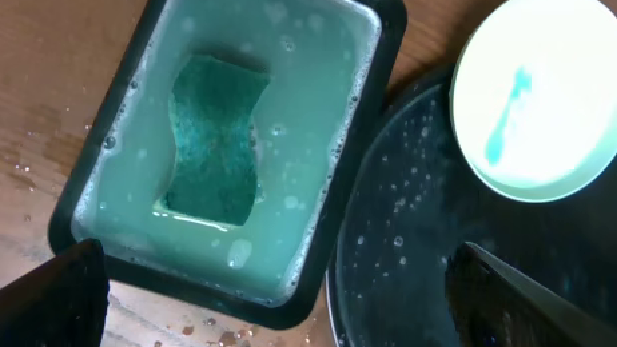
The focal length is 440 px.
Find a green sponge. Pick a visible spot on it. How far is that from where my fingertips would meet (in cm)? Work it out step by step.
Where the fingertips would meet: pixel (274, 264), depth ≈ 9.5 cm
Green sponge: pixel (217, 90), depth ≈ 32.0 cm
Ahead = object depth - fingertip depth = 32.0 - 9.5 = 22.5 cm
Right of the fingertips ≈ -4.4 cm
Down from the fingertips ≈ -4.9 cm
Distance = √(ahead² + right² + down²) = √(22.5² + (-4.4)² + (-4.9)²) = 23.4 cm
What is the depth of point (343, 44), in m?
0.366
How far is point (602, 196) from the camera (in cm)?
41.4
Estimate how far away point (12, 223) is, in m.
0.303
